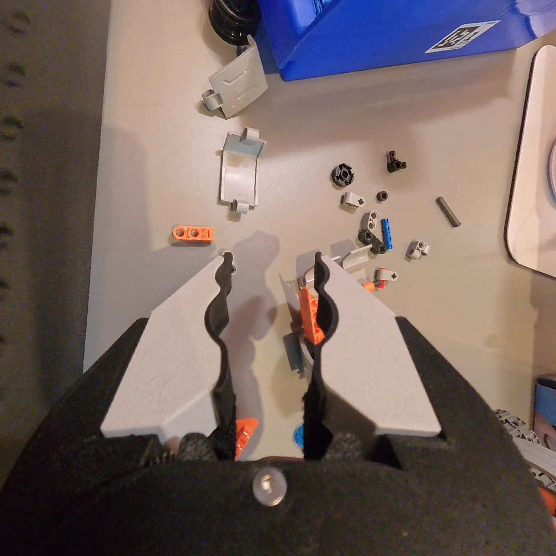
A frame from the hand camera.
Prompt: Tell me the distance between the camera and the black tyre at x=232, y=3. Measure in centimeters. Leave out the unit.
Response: 16.9

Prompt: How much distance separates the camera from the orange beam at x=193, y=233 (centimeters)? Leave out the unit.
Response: 17.4

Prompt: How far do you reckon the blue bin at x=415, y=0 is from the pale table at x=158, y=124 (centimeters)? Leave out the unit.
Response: 14.3

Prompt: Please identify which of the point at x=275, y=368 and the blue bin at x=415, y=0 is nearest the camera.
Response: blue bin at x=415, y=0

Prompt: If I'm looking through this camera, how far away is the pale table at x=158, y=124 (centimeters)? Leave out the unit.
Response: 16.8

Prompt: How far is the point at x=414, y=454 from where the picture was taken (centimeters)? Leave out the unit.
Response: 5.8

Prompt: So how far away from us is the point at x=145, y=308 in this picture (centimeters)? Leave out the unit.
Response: 16.6

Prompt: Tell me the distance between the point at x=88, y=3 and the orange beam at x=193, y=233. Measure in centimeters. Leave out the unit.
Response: 11.9

